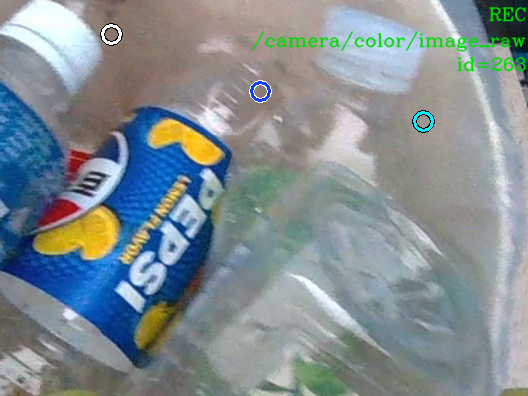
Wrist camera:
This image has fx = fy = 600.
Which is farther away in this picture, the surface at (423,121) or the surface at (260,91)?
surface at (260,91)
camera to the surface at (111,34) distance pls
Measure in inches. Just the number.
11.5
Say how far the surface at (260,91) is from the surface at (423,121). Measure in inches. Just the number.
3.3
